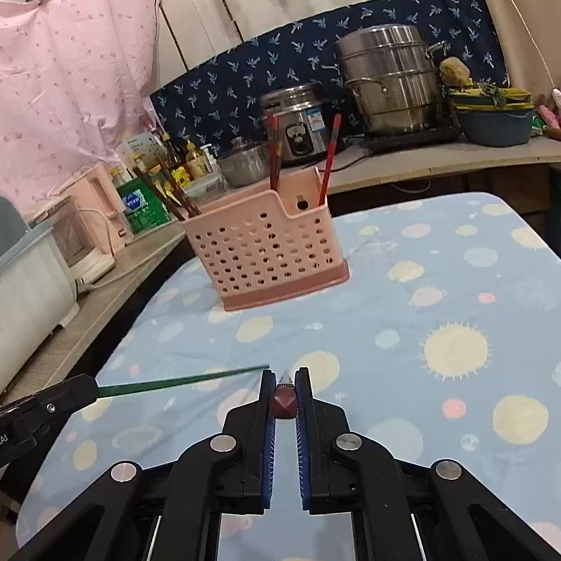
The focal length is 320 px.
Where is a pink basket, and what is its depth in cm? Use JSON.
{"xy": [263, 251], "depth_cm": 40.3}
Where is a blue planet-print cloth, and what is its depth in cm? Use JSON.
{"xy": [461, 345], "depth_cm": 26.4}
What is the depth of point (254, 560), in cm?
17.3
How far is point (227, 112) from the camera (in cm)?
115.1
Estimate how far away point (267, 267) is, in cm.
41.3
